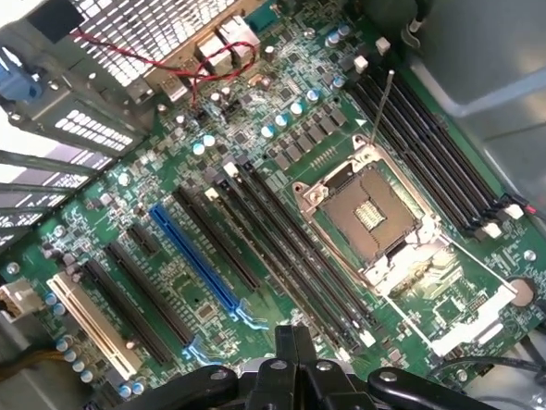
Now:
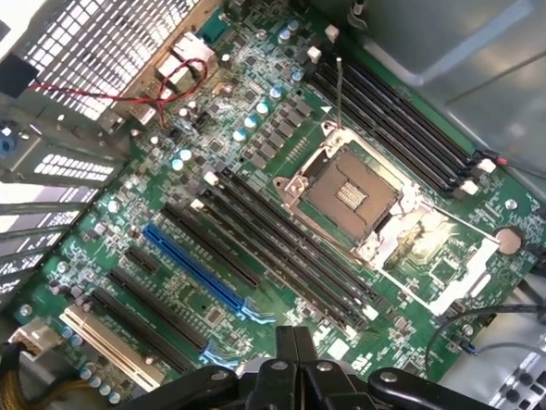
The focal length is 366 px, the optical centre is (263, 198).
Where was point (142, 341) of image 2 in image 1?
[127, 323]
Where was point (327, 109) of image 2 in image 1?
[361, 122]
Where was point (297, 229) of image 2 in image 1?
[308, 238]
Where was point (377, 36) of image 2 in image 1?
[427, 58]
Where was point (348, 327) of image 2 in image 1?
[341, 349]
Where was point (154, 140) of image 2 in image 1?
[179, 119]
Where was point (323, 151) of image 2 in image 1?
[349, 164]
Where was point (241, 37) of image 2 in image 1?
[289, 32]
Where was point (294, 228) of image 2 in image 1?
[305, 237]
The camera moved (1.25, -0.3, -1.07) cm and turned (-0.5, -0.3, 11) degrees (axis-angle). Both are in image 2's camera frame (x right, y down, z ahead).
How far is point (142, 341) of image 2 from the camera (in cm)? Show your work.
Match in image 1: (127, 323)
Lens distortion: small
Without the rotation = (127, 323) rotated by (0.5, 0.3, -11) degrees = (155, 343)
Disparity in x = 155 - 142 = 13 px
Pixels from centre = 155 - 263 = -108 px
Depth = (focal length × move right - pixels from centre × move ahead) / disparity = (366 × 1.25 - (-108) × (-1.07)) / 13 = (457.5 - 115.56) / 13 = 341.94 / 13 = 26.3 cm
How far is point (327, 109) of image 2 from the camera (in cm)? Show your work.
Match in image 1: (361, 122)
Lens distortion: small
Without the rotation = (361, 122) rotated by (0.5, 0.3, -11) degrees = (347, 101)
Disparity in x = 347 - 327 = 20 px
Pixels from centre = 347 - 263 = 84 px
Depth = (focal length × move right - pixels from centre × move ahead) / disparity = (366 × 1.25 - 84 × (-1.07)) / 20 = (457.5 - (-89.88)) / 20 = 547.38 / 20 = 27.4 cm
